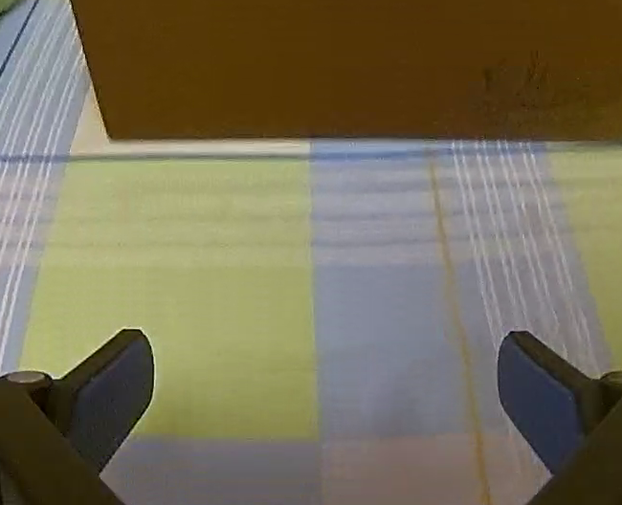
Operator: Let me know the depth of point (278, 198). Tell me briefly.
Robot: Point (278, 198) is at a depth of 0.397 meters.
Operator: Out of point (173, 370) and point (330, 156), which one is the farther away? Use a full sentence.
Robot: Of the pair point (173, 370) and point (330, 156), the one farther out is point (330, 156).
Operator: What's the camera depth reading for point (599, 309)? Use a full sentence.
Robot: The distance between the camera and point (599, 309) comes out to 0.352 meters.
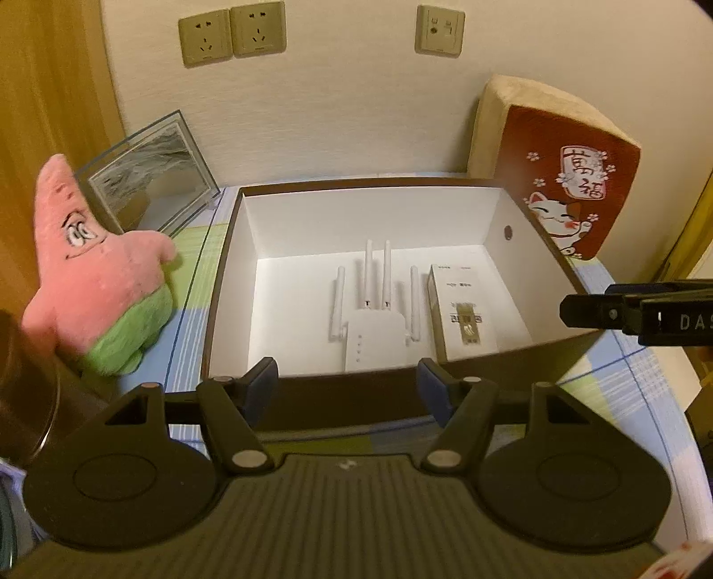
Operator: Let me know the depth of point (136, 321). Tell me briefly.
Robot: Point (136, 321) is at a depth of 0.289 meters.
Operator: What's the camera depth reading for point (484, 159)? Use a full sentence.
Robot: The distance between the camera and point (484, 159) comes out to 0.458 meters.
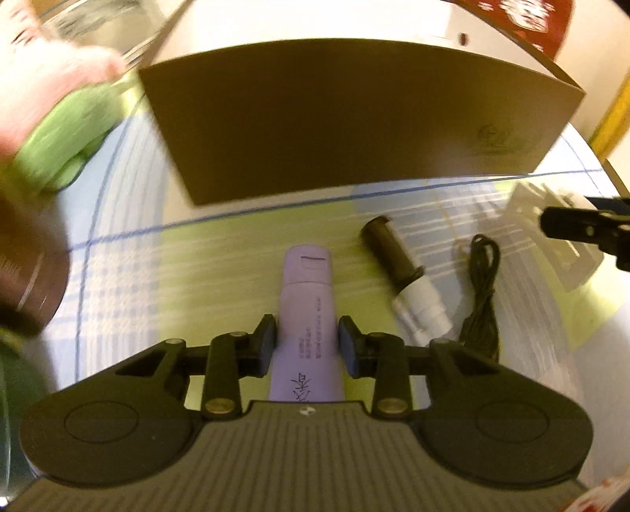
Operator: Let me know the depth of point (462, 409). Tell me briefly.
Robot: Point (462, 409) is at a depth of 0.053 meters.
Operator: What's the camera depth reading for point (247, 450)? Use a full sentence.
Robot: The distance between the camera and point (247, 450) comes out to 0.046 meters.
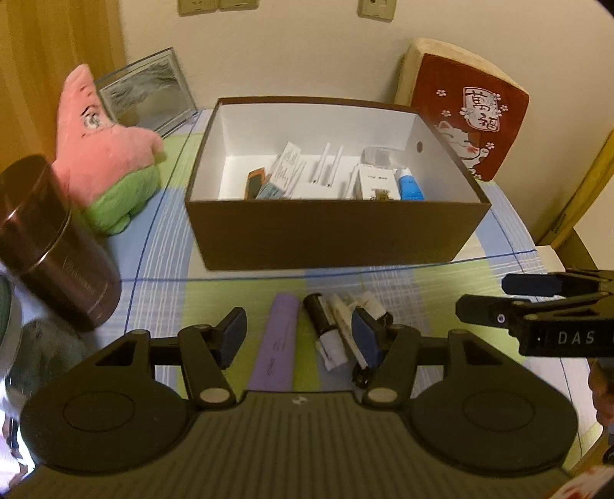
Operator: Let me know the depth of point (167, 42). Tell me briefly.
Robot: Point (167, 42) is at a depth of 0.456 meters.
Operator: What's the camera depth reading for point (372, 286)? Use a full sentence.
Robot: The distance between the camera and point (372, 286) comes out to 0.345 meters.
